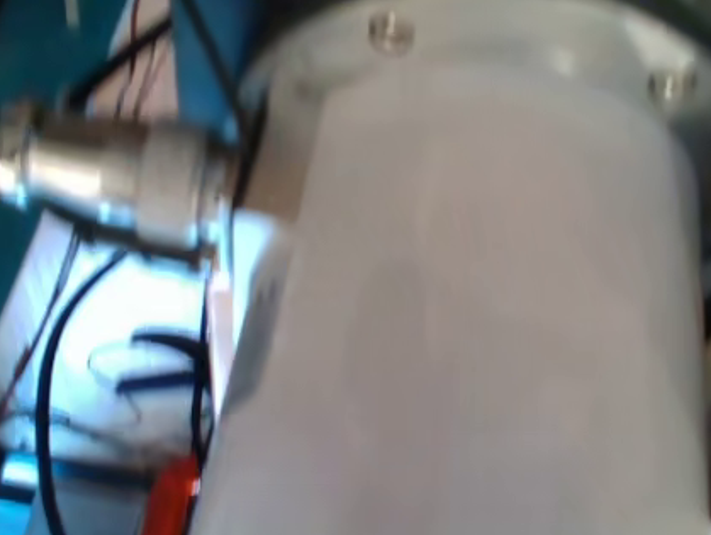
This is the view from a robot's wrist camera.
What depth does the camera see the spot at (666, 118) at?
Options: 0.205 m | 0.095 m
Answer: 0.205 m
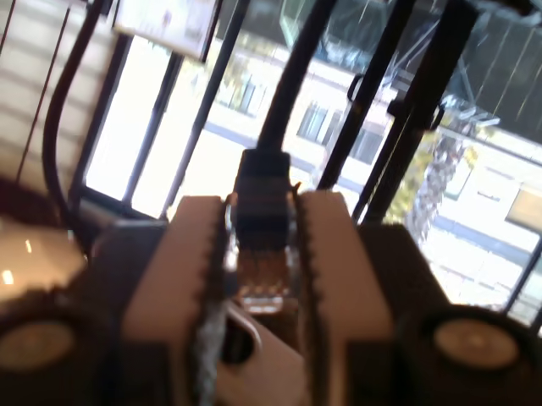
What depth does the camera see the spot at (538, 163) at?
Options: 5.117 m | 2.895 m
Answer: 2.895 m
